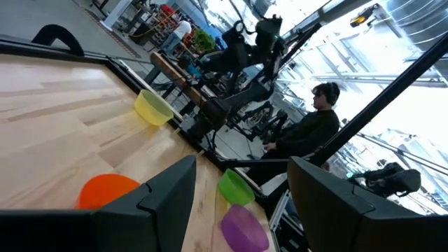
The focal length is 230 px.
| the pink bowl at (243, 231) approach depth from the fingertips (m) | 0.27 |
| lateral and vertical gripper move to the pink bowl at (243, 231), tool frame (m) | 0.03 to the right, 0.30 down |
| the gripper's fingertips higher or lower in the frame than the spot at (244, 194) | higher |
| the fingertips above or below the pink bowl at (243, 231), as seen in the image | above |
